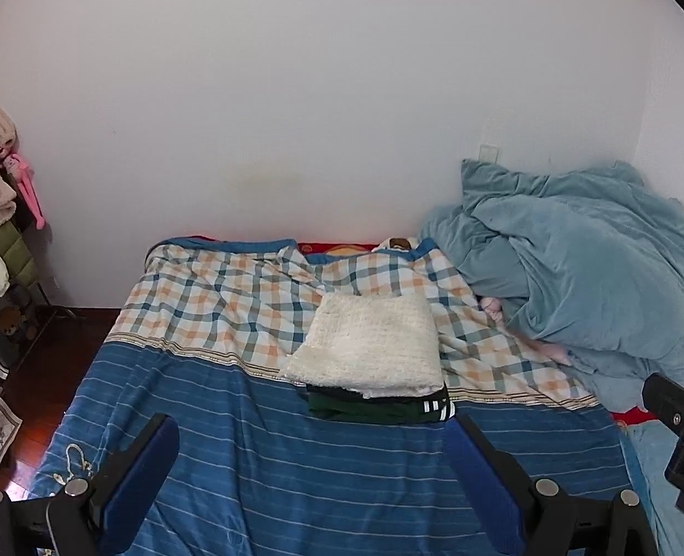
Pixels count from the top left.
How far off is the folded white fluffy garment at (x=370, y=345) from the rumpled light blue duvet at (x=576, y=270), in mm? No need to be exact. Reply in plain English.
Approximately 563 mm.
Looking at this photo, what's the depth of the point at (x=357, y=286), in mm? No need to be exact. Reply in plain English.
Estimated at 1088 mm.
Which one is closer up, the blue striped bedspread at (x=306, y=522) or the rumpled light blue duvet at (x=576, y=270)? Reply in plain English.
the blue striped bedspread
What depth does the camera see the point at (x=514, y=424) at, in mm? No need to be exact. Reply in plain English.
Close to 689 mm.
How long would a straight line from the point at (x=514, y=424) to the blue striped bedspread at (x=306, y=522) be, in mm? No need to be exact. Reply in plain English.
About 526 mm, straight-line.
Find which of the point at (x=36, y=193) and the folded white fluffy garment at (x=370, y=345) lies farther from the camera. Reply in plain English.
The point at (x=36, y=193) is more distant.
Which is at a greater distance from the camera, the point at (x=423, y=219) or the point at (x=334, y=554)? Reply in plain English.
The point at (x=423, y=219), by depth.
